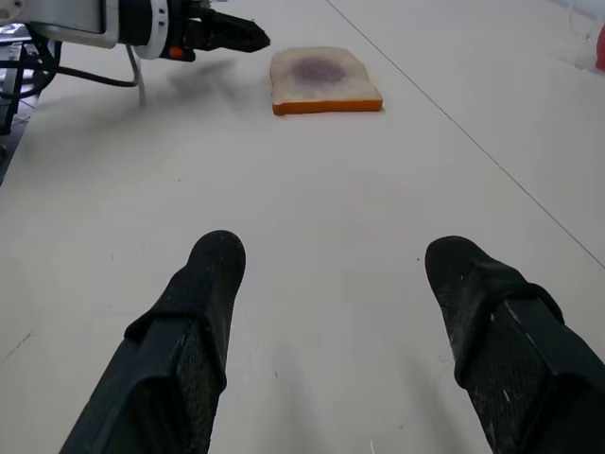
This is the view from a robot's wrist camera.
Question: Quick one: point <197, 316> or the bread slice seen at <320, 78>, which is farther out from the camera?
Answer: The bread slice seen at <320, 78>.

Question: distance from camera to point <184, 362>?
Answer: 0.061 m.

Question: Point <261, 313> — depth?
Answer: 0.207 m.

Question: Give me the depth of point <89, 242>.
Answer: 0.243 m.

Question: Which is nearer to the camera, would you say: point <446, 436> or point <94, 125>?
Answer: Point <446, 436>.

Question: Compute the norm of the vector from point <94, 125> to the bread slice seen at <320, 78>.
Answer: 0.228 m.

